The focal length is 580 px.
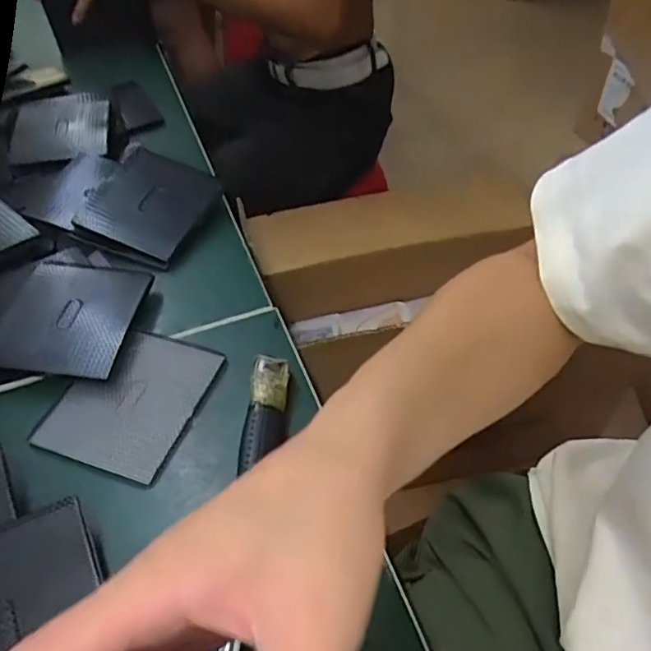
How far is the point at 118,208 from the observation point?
52.1 centimetres

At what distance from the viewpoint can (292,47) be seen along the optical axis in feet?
2.936

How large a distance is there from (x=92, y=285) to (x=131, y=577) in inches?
14.13

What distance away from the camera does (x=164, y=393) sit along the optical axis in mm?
415

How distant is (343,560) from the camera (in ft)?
0.592

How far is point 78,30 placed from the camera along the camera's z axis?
29.64 inches

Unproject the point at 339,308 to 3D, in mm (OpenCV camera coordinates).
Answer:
(23, -29, 1002)

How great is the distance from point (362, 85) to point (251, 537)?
0.952 m

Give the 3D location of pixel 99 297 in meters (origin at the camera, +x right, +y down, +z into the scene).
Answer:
(-0.187, -0.023, 0.480)

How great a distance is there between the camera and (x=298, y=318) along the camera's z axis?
3.260 ft

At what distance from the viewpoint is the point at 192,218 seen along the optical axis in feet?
1.681

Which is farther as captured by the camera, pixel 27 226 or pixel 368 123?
pixel 368 123

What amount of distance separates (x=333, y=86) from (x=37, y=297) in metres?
0.675

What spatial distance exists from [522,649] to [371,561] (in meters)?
0.294

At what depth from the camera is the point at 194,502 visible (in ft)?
1.185

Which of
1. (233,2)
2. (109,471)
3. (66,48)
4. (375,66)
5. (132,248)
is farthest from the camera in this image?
(375,66)

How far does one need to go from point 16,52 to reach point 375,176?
63.6 cm

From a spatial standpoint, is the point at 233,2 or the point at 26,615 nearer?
the point at 26,615

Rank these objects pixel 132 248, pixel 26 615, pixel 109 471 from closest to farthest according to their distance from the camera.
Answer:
pixel 26 615 → pixel 109 471 → pixel 132 248

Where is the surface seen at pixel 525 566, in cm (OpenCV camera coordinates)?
(15.3, 18.5, 44.3)

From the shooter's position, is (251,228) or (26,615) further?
(251,228)

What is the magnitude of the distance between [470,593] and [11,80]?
2.532ft

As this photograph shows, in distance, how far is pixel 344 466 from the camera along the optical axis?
0.202 metres
